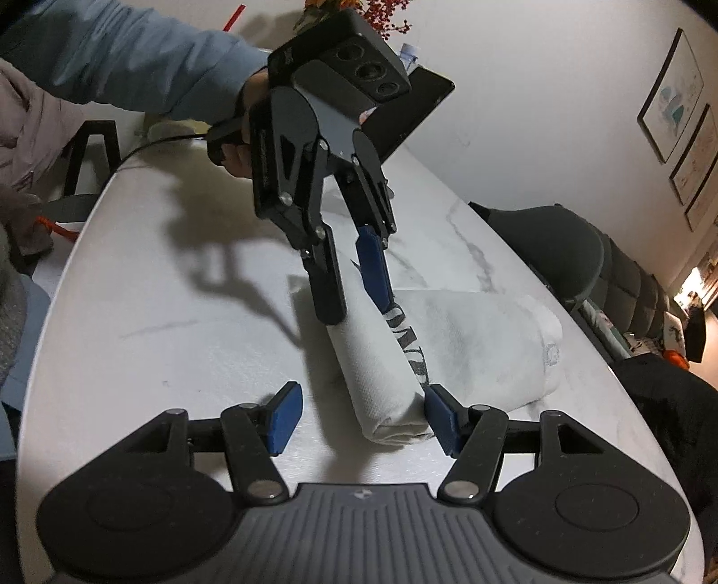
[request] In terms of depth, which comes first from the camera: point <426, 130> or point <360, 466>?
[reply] Point <360, 466>.
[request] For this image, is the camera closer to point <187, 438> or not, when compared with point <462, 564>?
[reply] No.
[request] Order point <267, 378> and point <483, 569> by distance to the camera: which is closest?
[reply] Point <483, 569>.
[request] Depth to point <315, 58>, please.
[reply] About 164 mm.
